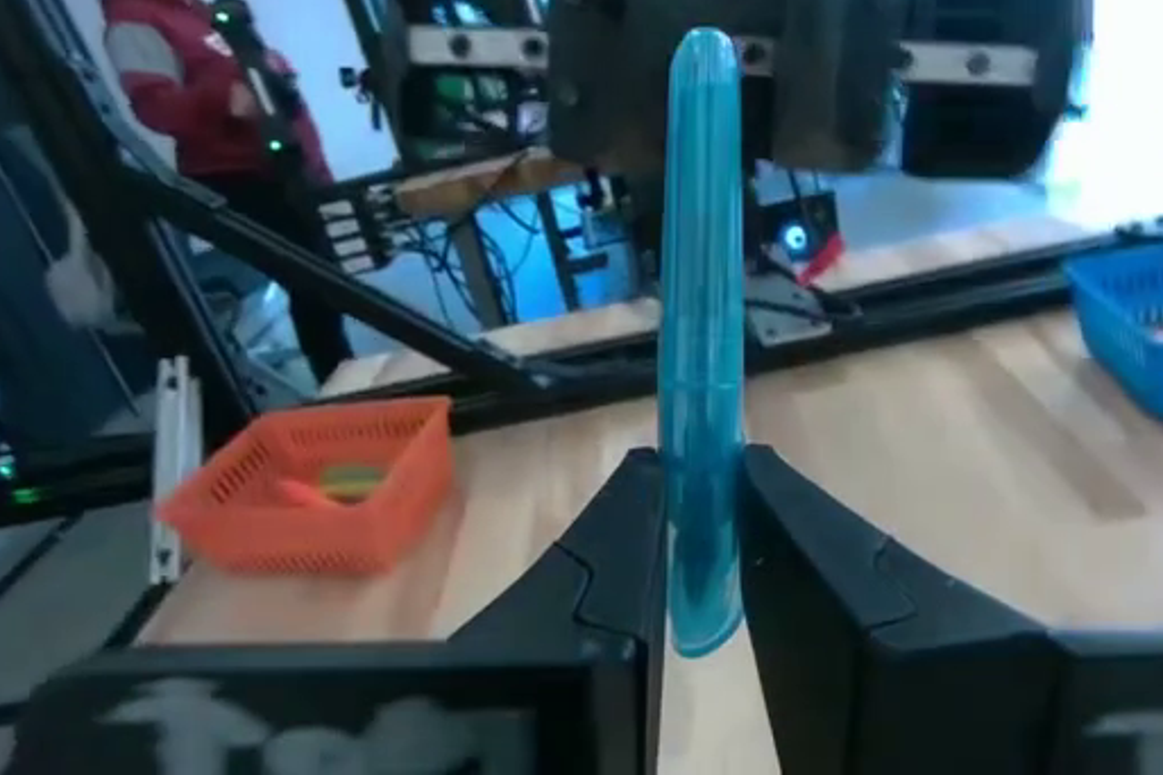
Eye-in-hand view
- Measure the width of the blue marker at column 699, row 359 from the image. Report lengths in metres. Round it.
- about 0.01 meters
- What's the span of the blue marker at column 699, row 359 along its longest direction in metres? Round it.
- about 0.09 meters
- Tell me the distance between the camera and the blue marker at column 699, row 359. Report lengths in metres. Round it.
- about 0.10 meters
